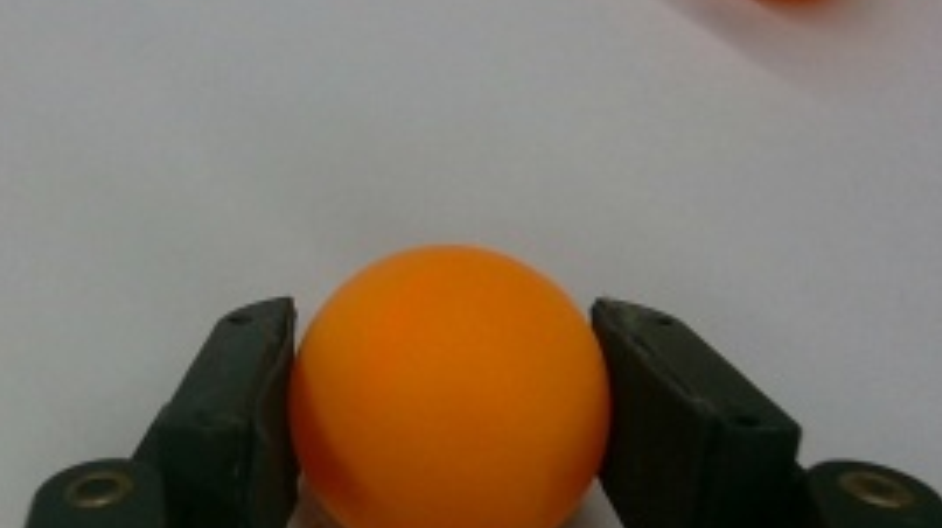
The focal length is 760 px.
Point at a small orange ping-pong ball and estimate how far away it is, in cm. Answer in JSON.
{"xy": [449, 375], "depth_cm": 7.5}
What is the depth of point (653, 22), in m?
0.156
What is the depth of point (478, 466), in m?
0.075
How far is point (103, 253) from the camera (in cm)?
12.8
